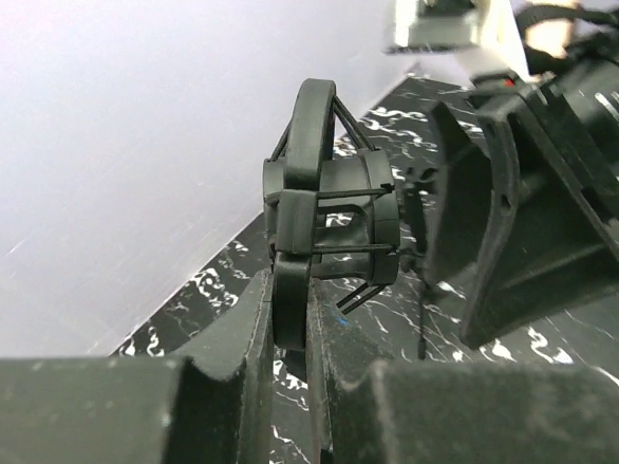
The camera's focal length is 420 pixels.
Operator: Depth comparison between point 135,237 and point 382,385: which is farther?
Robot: point 135,237
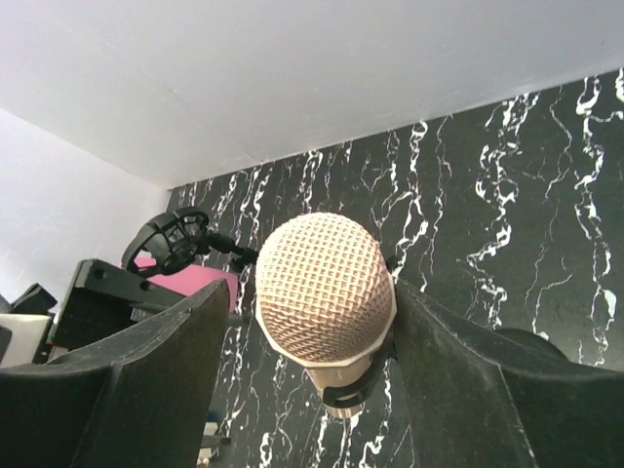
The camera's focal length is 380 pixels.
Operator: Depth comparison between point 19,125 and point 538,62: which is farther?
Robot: point 19,125
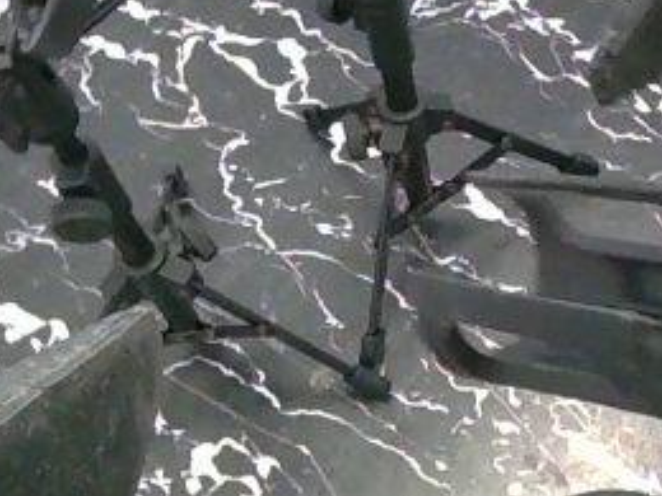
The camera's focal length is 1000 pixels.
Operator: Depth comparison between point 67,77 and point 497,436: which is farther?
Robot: point 67,77
